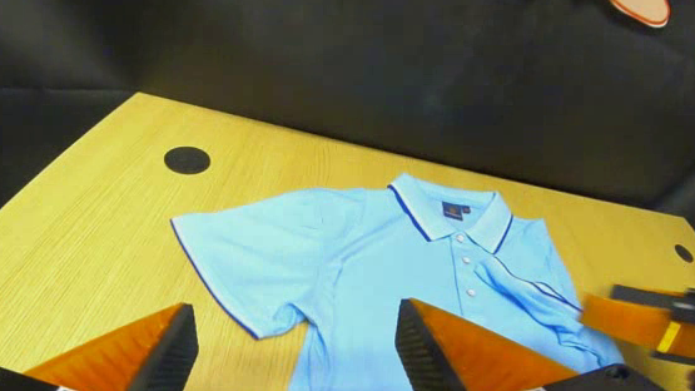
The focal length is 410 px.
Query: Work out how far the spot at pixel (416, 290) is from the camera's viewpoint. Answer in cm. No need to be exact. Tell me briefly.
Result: In this image, the depth of the spot at pixel (416, 290) is roughly 35 cm.
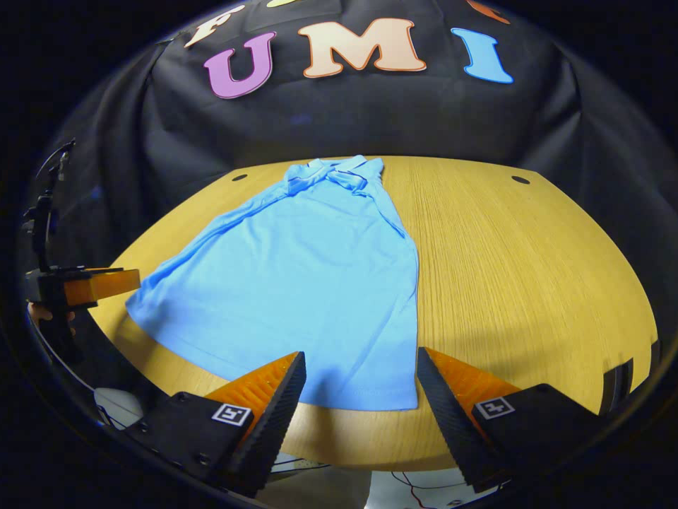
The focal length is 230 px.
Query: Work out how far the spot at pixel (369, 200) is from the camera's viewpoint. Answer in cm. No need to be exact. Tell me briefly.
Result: In this image, the depth of the spot at pixel (369, 200) is roughly 39 cm.
